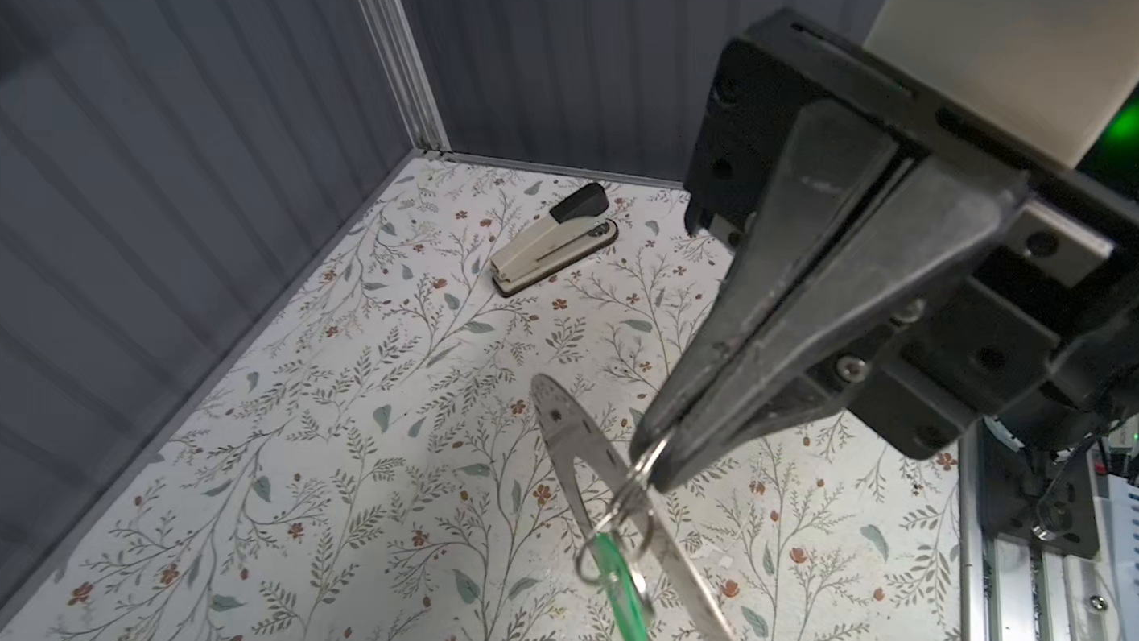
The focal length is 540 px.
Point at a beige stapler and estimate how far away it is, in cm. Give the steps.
Position in the image: (551, 251)
Edge pixels: (491, 274), (609, 208)
Apparent size = √((609 − 491)² + (274 − 208)²) = 135 px
True size ≈ 14.9 cm
Depth = focal length × true size / apparent size = 540 × 14.9 / 135 = 59.6 cm
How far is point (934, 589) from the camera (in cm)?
38.2
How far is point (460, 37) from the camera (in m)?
0.72
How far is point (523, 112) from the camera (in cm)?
76.7
